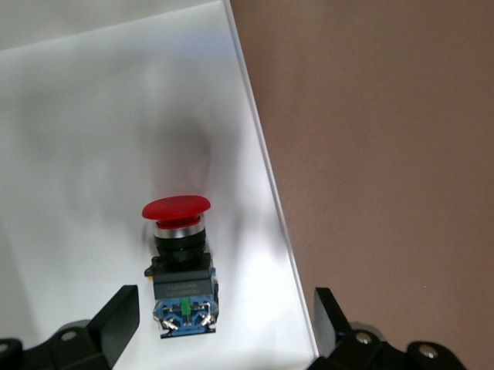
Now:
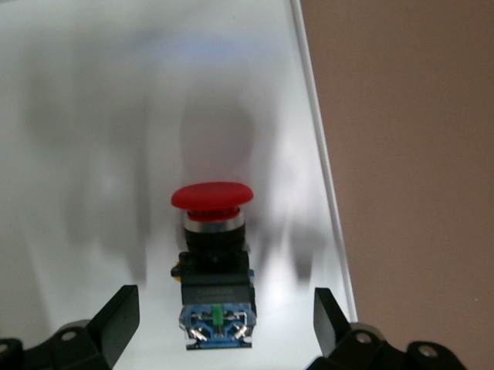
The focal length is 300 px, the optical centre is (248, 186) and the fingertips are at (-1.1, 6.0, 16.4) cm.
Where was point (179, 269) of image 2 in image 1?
[151, 270]
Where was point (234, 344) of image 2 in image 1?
[201, 331]
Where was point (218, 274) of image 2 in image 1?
[184, 272]
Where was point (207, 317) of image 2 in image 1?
[176, 309]
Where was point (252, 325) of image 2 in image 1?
[216, 313]
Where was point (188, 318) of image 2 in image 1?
[161, 311]
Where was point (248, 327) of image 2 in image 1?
[212, 315]
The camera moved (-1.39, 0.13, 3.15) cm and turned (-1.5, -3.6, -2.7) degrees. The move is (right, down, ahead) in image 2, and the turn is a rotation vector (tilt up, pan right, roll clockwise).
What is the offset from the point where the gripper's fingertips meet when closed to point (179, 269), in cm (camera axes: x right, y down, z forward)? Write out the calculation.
In image 1: (151, 270)
Lens distortion: small
Without the rotation = (151, 270) rotated by (1.5, 3.6, 2.7) degrees = (168, 256)
Parallax in y = 256 - 269 = -13 px
Pixels from centre = 256 - 186 = 70 px
Depth = (focal length × move down - pixels from centre × move ahead) / parallax = (300 × 0.13 - 70 × 3.15) / (-13) = (39 - 220.5) / (-13) = -181.5 / (-13) = 14.0 cm
Right of the camera = (x - centre x) × depth / focal length = (179 - 248) × 14.0 / 300 = -3.2 cm
Down from the camera = (y - centre y) × depth / focal length = (269 - 186) × 14.0 / 300 = 3.9 cm
From the fingertips = (right, down, depth) - fingertips = (-3.2, 3.9, 14.0) - (-1.1, 6.0, 16.4) = (-2.1, -2.1, -2.4) cm
Between the fingers? no
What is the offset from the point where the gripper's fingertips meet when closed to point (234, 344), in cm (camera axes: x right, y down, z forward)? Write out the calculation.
In image 1: (201, 331)
Lens distortion: small
Without the rotation = (201, 331) rotated by (1.5, 3.6, 2.7) degrees = (214, 318)
Parallax in y = 318 - 344 = -26 px
Pixels from centre = 318 - 186 = 132 px
Depth = (focal length × move down - pixels from centre × move ahead) / parallax = (300 × 0.13 - 132 × 3.15) / (-26) = (39 - 415.8) / (-26) = -376.8 / (-26) = 14.5 cm
Right of the camera ≈ -0.7 cm
Down from the camera ≈ 7.8 cm
From the fingertips = (right, down, depth) - fingertips = (-0.7, 7.8, 14.5) - (-1.1, 6.0, 16.4) = (0.4, 1.8, -1.9) cm
Between the fingers? maybe
